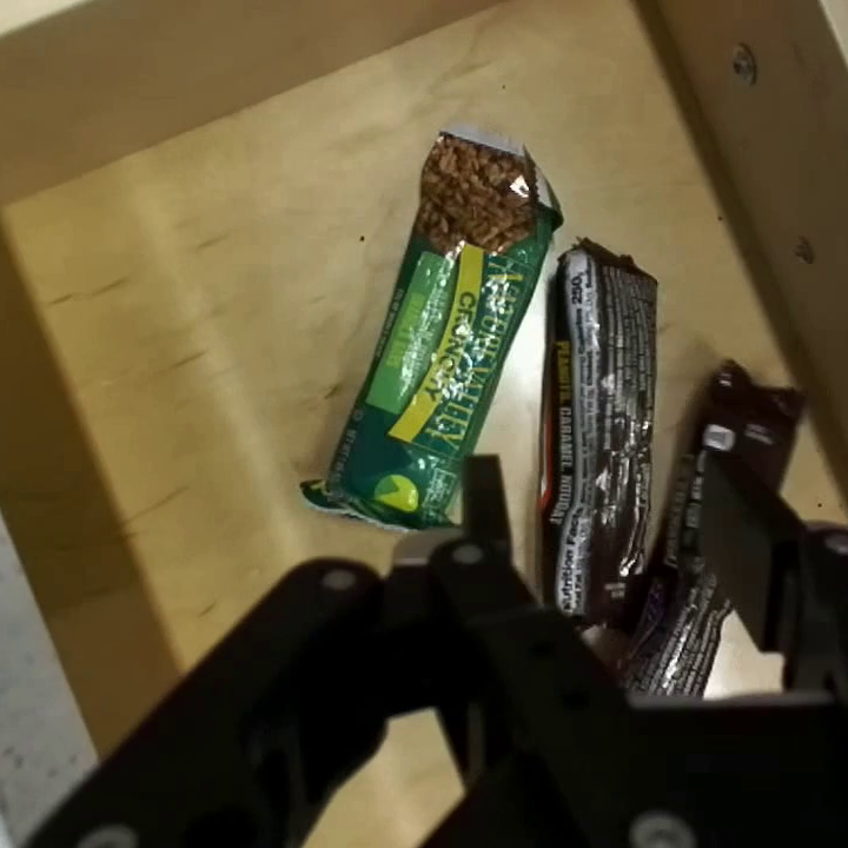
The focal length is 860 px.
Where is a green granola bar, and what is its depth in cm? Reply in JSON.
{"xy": [442, 353], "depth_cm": 27.2}
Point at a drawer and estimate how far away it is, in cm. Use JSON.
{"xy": [159, 390], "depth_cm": 29.8}
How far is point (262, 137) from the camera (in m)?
0.300
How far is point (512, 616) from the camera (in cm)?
10.4
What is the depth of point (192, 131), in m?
0.300
